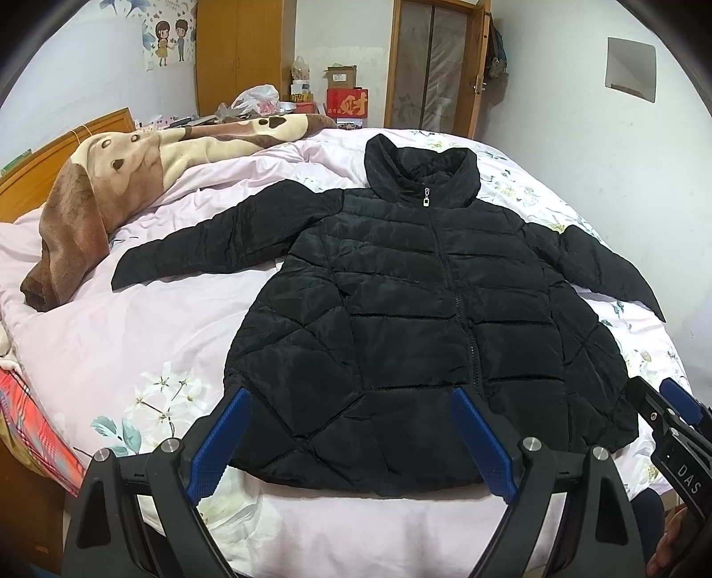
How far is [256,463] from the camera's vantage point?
0.558 feet

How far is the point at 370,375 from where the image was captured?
26.5 cm

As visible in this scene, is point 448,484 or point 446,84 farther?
point 446,84

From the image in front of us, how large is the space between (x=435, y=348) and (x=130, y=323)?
441 millimetres

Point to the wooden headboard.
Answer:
(54, 151)

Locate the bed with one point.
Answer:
(134, 338)

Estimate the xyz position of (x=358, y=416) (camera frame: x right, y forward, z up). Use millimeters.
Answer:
(5, 236, -96)

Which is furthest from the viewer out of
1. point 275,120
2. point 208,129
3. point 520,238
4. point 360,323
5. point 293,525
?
point 275,120

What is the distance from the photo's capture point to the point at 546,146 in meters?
1.283

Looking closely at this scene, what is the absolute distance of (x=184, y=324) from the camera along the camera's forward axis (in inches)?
13.01

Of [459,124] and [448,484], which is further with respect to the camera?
[459,124]

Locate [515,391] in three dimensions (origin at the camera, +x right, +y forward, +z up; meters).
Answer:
(0.166, 0.236, -0.083)

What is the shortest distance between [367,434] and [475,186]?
54.5cm

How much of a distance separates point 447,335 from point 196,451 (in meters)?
0.269

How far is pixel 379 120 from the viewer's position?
7.618ft

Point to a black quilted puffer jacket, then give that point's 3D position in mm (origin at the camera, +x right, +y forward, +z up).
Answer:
[418, 311], at (76, 310, -1)

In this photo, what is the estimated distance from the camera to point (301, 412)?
0.220 m

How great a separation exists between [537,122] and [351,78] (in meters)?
1.704

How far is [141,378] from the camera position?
248mm

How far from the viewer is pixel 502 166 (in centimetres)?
78.7
